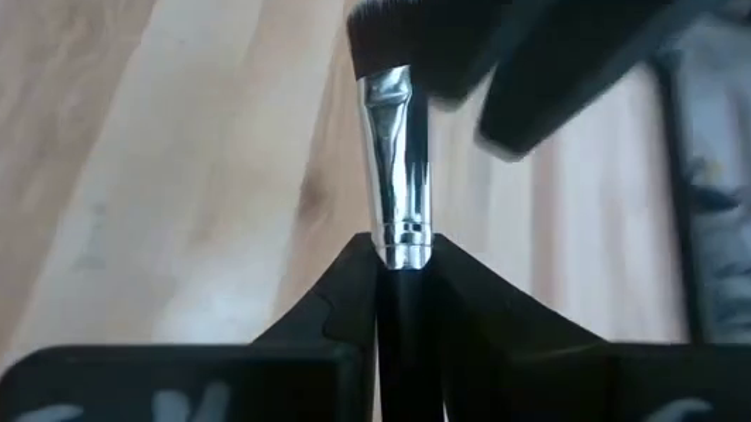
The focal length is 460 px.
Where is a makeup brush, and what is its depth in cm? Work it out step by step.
Pixel: (403, 367)
Edge pixels: (372, 207), (430, 202)
Apparent size = √((430 - 372)² + (207 - 202)²) = 58 px
Physical size ≈ 1.1 cm
Distance from the camera = focal length × physical size / apparent size = 460 × 1.1 / 58 = 8.7 cm
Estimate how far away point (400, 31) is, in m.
0.087
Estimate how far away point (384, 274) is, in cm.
8.5
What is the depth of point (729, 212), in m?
0.484
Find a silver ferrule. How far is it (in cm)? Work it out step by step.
Pixel: (393, 105)
Edge pixels: (390, 69), (410, 268)
Apparent size = √((410 - 390)² + (268 - 69)²) = 200 px
Physical size ≈ 3.7 cm
Distance from the camera = focal length × physical size / apparent size = 460 × 3.7 / 200 = 8.5 cm
